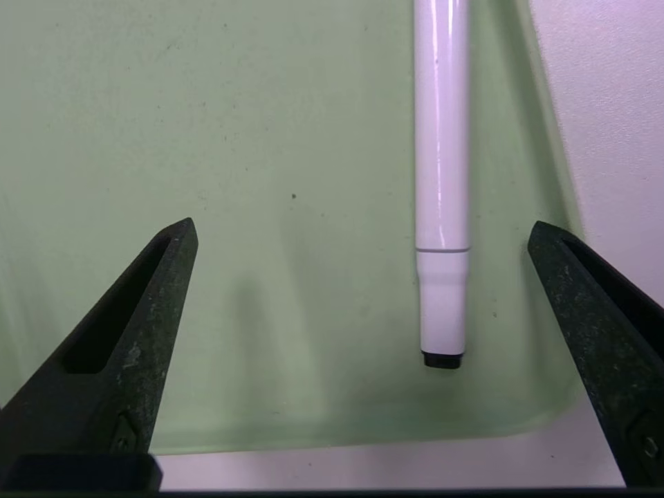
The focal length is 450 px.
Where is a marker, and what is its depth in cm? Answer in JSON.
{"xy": [441, 207], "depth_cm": 13.0}
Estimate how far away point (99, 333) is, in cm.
8.2
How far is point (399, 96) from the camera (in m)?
0.14
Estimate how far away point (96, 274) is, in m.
0.20
